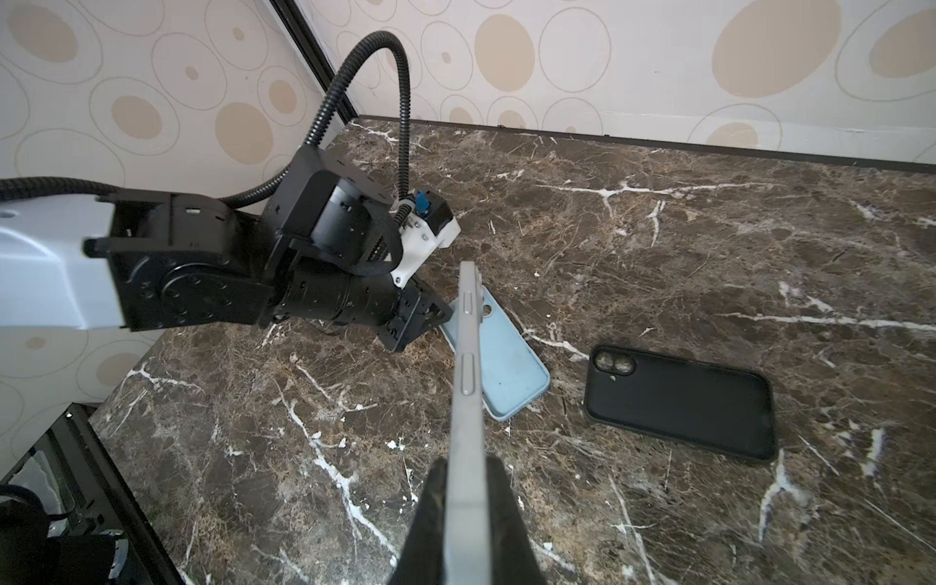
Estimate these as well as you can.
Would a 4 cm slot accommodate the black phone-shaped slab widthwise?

no

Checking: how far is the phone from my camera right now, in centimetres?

11.3

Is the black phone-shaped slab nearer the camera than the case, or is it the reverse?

black phone-shaped slab

